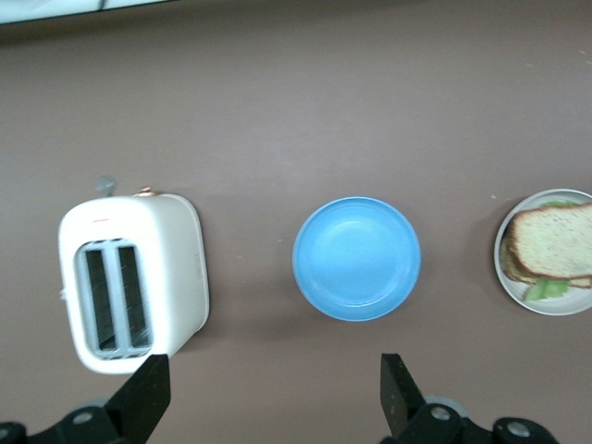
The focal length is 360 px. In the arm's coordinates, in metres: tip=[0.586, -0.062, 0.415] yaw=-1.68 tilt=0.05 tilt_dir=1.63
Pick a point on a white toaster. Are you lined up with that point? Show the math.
White toaster: at (132, 261)
Spot straight below the gripper: (304, 240)
Offset right in the image ≈ -0.219 m
Offset up in the image ≈ -0.007 m
Image right, in the arm's axes = (cos(yaw), sin(yaw)) = (cos(-1.68), sin(-1.68)) = (-0.109, -0.994)
Image up, in the arm's axes = (-sin(yaw), cos(yaw)) = (0.994, -0.109)
Move = offset right × image right + offset up × image up = -0.219 × (-0.109, -0.994) + (-0.007) × (0.994, -0.109) = (0.017, 0.218) m
Target = tip + move = (0.586, -0.062) + (0.017, 0.218) = (0.603, 0.156) m
Length of the move = √(0.017² + 0.218²) = 0.219 m
Lined up (within 0.02 m)? 0.219 ≥ 0.02, so no
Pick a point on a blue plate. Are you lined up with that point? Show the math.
Blue plate: at (356, 256)
Spot straight below the gripper: (304, 240)
Offset right in the image ≈ 0.084 m
Offset up in the image ≈ -0.030 m
Image right, in the arm's axes = (cos(yaw), sin(yaw)) = (cos(-1.68), sin(-1.68)) = (-0.109, -0.994)
Image up, in the arm's axes = (-sin(yaw), cos(yaw)) = (0.994, -0.109)
Move = offset right × image right + offset up × image up = 0.084 × (-0.109, -0.994) + (-0.030) × (0.994, -0.109) = (-0.039, -0.080) m
Target = tip + move = (0.586, -0.062) + (-0.039, -0.080) = (0.547, -0.142) m
Length of the move = √((-0.039)² + (-0.080)²) = 0.089 m
Lined up (within 0.02 m)? 0.089 ≥ 0.02, so no
